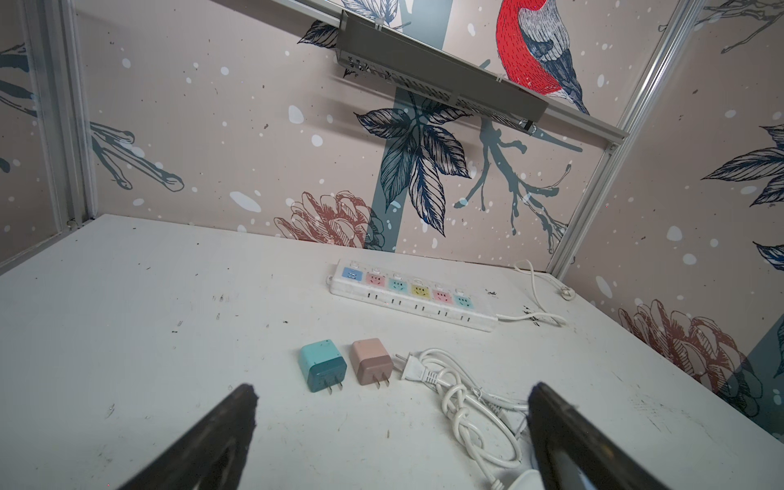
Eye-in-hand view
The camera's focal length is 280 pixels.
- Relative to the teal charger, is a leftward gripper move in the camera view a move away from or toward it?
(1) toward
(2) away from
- (1)
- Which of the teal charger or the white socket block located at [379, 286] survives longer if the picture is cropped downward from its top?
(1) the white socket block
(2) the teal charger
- (2)
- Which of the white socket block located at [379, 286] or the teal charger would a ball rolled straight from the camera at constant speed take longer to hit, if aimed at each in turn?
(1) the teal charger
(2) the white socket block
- (2)
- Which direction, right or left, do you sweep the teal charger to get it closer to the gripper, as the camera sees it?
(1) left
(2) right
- (2)
